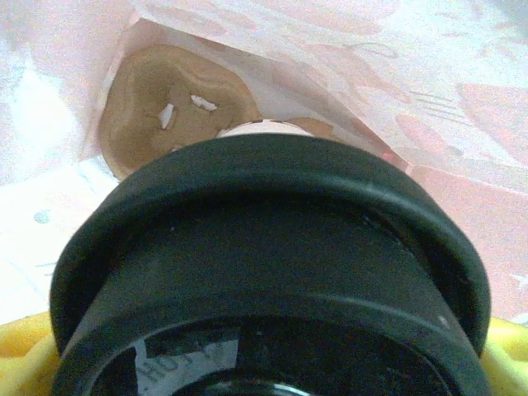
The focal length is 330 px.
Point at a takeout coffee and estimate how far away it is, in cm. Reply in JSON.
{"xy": [264, 272], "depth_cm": 4.7}
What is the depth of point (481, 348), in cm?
6.5
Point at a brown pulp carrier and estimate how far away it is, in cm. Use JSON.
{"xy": [169, 107], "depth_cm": 26.8}
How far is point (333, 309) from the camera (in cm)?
4.4
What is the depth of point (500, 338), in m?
0.070
